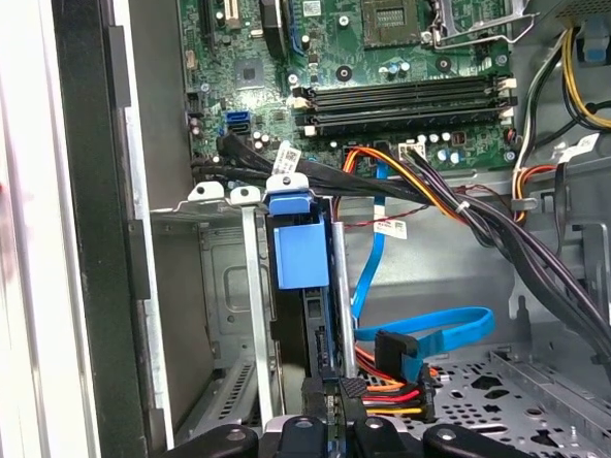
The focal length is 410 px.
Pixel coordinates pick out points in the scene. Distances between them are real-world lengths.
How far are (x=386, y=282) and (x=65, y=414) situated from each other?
290mm

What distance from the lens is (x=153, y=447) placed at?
161mm

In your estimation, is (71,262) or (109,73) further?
(71,262)

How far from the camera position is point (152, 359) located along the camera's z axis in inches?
6.40

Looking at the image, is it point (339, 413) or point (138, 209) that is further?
point (138, 209)

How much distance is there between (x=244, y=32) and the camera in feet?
1.025

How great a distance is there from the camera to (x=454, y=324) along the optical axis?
0.681 ft

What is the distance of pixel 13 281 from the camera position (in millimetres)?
337

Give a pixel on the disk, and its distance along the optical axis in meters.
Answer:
(299, 250), 0.171 meters

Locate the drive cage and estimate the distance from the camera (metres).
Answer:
(210, 296), 0.327 metres

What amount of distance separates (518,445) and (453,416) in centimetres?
4.1

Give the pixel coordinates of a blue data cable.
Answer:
(431, 327)

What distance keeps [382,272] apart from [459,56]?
17.6 centimetres

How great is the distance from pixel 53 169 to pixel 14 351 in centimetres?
15.5

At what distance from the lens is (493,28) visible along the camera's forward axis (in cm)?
30.4

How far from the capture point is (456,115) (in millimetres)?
289

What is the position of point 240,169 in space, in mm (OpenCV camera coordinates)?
(-40, -37, 258)

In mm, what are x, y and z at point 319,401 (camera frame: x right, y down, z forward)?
(5, 58, 135)

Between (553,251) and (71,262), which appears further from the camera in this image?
(71,262)

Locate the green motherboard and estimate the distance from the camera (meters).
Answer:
[390, 50], 0.312 meters

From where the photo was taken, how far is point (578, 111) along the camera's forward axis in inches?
11.11
